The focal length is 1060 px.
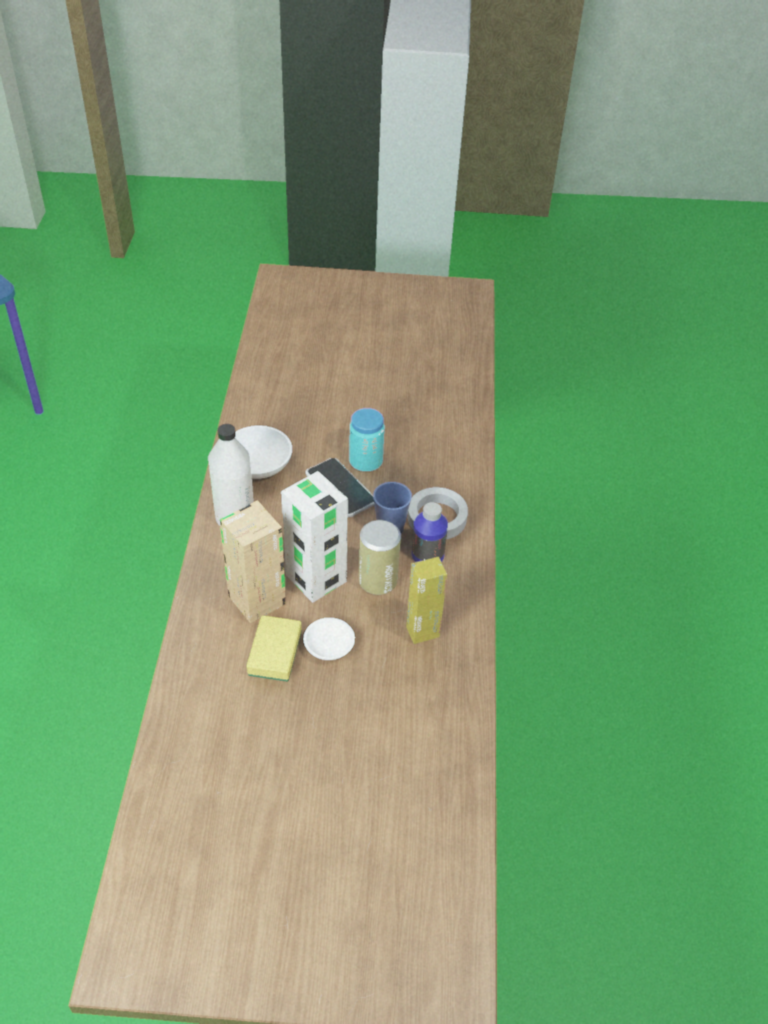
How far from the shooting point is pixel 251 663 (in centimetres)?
165.9

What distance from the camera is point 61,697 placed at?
2631 millimetres

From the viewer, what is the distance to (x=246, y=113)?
13.483 ft

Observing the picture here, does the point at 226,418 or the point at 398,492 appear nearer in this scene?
the point at 398,492

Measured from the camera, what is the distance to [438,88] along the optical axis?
99.02 inches

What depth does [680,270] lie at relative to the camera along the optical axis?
3987 millimetres

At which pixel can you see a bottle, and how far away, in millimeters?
[230, 473], 1780 millimeters

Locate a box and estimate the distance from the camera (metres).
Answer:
(315, 535), 1.663 metres

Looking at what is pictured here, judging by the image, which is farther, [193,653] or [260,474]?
[260,474]

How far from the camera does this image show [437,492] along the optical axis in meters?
1.931

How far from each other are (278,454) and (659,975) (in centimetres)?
134.6

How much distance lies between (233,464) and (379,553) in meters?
0.291

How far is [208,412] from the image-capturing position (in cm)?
335.9

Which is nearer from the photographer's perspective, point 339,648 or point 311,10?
point 339,648

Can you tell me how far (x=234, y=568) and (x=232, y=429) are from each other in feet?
0.774

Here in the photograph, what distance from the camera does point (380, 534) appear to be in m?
1.726

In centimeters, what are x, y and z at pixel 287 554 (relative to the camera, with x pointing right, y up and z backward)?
(-16.1, -7.1, -176.8)

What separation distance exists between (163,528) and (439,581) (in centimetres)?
156.6

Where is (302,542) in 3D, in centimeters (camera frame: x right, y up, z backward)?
(-13.0, -4.9, -169.5)
